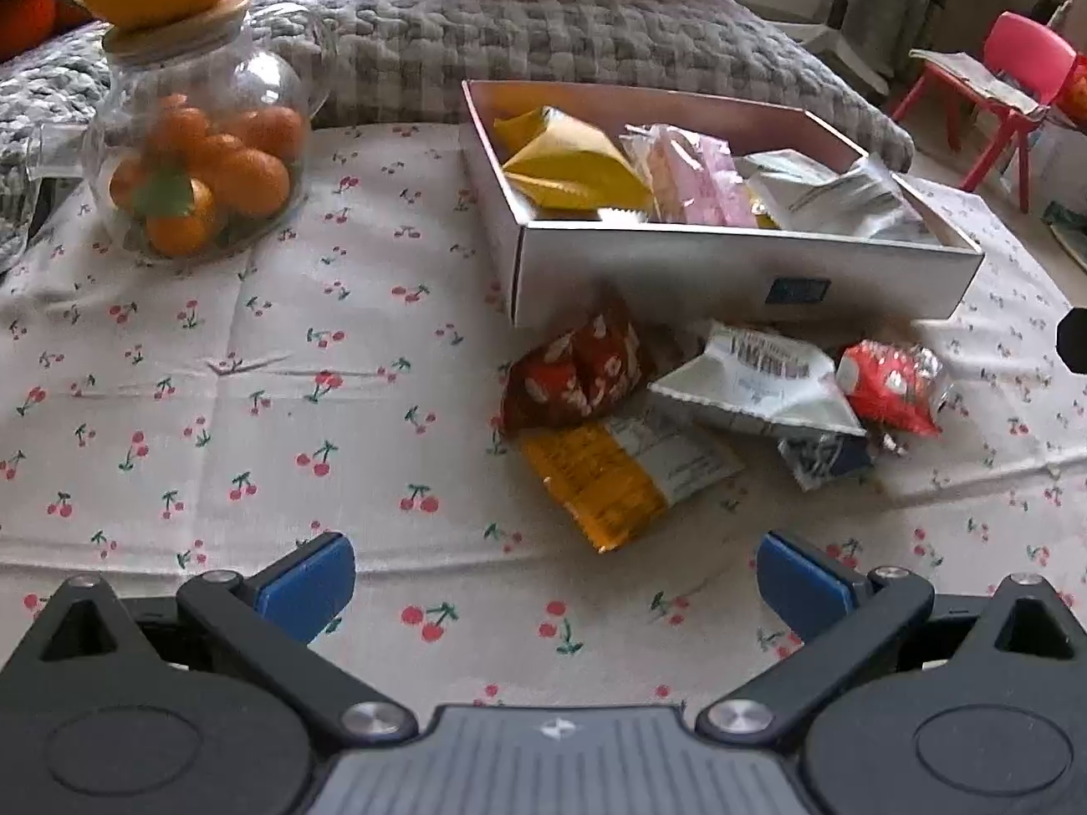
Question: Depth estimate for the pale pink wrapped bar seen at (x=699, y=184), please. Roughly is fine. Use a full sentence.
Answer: The distance between the lens and the pale pink wrapped bar seen at (x=699, y=184) is 26 cm.

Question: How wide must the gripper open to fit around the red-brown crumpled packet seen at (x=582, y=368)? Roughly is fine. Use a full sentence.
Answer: The breadth of the red-brown crumpled packet seen at (x=582, y=368) is about 3 cm.

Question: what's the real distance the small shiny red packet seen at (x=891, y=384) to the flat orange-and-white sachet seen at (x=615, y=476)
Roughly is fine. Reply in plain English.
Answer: Straight-line distance, the small shiny red packet seen at (x=891, y=384) to the flat orange-and-white sachet seen at (x=615, y=476): 11 cm.

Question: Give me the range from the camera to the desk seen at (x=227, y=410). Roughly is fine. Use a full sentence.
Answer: The desk seen at (x=227, y=410) lies at roughly 23 cm from the camera.

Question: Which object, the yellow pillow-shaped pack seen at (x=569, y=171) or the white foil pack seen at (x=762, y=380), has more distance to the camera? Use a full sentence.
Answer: Ranking the yellow pillow-shaped pack seen at (x=569, y=171) and the white foil pack seen at (x=762, y=380) by depth, the farther comes out as the yellow pillow-shaped pack.

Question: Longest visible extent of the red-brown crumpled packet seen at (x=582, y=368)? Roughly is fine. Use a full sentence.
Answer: At its longest, the red-brown crumpled packet seen at (x=582, y=368) measures roughly 6 cm.

